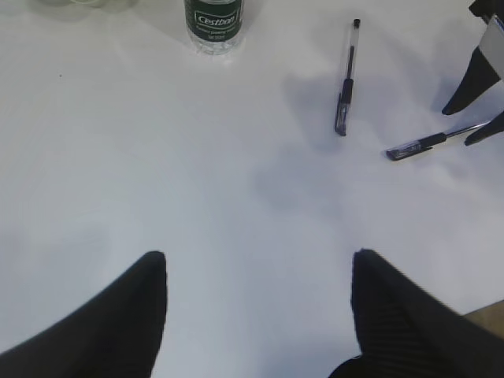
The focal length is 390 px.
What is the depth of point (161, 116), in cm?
39.7
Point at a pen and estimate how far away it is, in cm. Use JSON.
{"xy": [345, 94], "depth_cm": 41.7}
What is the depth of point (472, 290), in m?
0.371
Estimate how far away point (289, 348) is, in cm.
34.0
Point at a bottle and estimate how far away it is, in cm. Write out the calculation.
Location: (214, 20)
Opposite edges: (187, 27), (240, 27)
Span in the image = 240 - 187 = 53 px
Physical span ≈ 5.4 cm
Depth = focal length × physical span / span in the image = 390 × 5.4 / 53 = 39.7 cm
